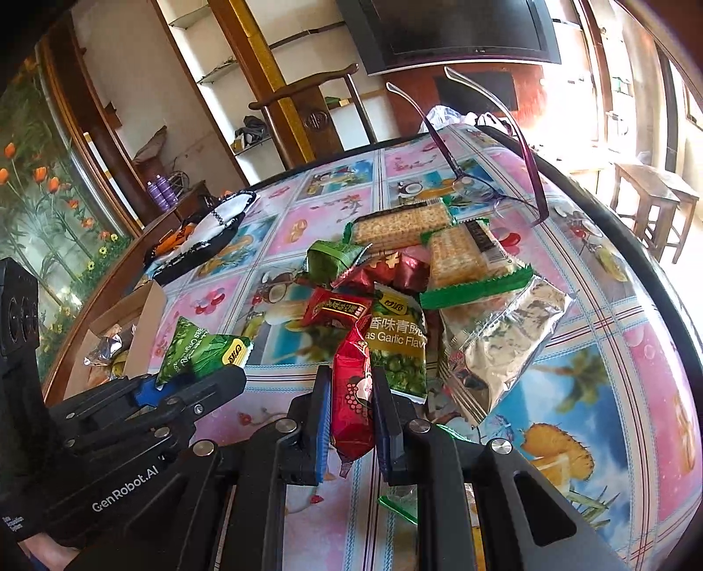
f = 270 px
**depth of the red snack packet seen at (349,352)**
113 mm

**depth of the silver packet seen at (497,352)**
118 mm

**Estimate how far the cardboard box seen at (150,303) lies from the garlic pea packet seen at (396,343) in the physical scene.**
325 mm

